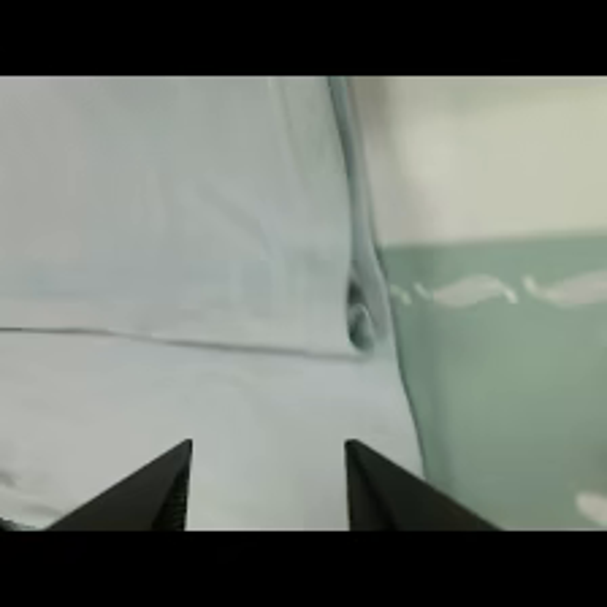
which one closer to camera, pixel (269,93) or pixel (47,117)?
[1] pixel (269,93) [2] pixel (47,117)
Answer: [1]
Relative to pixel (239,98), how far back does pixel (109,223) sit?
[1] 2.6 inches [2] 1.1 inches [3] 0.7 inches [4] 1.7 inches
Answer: [1]
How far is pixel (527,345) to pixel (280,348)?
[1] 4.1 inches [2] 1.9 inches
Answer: [1]
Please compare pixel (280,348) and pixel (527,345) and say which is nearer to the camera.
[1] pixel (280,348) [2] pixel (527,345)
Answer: [2]
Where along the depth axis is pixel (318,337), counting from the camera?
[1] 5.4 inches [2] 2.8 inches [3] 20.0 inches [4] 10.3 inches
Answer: [4]
